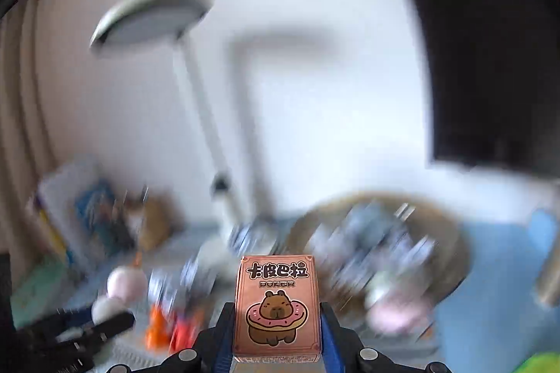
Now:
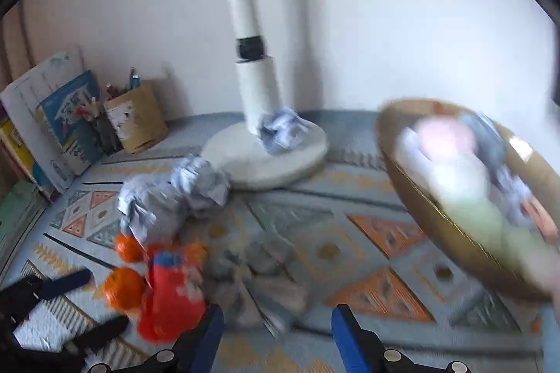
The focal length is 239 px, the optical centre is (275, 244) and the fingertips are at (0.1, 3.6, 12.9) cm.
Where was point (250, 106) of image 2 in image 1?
[223, 222]
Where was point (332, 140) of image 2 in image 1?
[281, 239]
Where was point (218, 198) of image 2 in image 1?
[208, 289]
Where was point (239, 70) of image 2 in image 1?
[214, 198]
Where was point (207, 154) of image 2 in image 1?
[201, 257]
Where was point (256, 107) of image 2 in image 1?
[227, 222]
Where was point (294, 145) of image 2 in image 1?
[254, 248]
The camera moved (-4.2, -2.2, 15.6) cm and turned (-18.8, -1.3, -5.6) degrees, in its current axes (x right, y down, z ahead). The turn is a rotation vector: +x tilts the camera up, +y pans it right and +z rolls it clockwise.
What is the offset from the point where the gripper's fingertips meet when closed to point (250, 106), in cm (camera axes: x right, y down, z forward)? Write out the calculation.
In image 1: (223, 222)
Lens distortion: too large to triangulate
Depth ≈ 25.4 cm
Right of the camera ≈ -3.1 cm
Down from the camera ≈ -16.9 cm
From the fingertips = (right, down, depth) - fingertips = (-3.1, -16.9, 25.4) - (0.1, 3.6, 12.9) = (-3.2, -20.5, 12.5) cm
Would closing now pinch that exact spot? no
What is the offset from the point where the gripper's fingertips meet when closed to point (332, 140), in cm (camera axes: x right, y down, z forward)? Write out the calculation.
In image 1: (281, 239)
Lens distortion: too large to triangulate
Depth ≈ 28.0 cm
Right of the camera ≈ 7.4 cm
Down from the camera ≈ -13.4 cm
From the fingertips = (right, down, depth) - fingertips = (7.4, -13.4, 28.0) - (0.1, 3.6, 12.9) = (7.3, -17.0, 15.1) cm
Would closing now pinch that exact spot? no
